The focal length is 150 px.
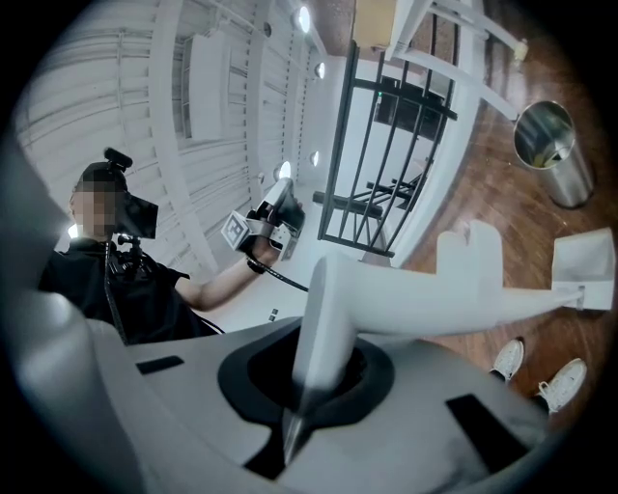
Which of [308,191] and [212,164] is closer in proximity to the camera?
[212,164]

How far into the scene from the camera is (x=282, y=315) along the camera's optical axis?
2.199m

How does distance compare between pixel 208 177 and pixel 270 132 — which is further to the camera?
pixel 270 132

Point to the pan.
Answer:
[585, 270]

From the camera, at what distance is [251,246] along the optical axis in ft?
1.040

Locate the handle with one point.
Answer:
[323, 329]

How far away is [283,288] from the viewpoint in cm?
254.5

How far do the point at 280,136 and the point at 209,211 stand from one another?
10.136 ft

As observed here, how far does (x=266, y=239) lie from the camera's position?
30.9 cm

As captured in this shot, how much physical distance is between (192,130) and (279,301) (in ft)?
9.040

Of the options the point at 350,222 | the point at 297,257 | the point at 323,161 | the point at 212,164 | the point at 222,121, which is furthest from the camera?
the point at 323,161

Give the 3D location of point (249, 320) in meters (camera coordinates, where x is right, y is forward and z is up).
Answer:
(-0.949, 2.061, -1.226)

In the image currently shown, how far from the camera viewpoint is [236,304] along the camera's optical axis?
2.203 metres

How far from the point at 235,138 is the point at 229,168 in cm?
58.5

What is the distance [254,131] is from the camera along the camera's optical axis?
92.60 inches

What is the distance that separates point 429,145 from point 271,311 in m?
6.559

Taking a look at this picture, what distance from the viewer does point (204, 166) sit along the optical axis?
185.4 cm

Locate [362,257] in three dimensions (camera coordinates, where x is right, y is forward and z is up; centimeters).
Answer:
(125.7, 333.1, -32.0)

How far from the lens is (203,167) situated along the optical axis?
184.5 cm
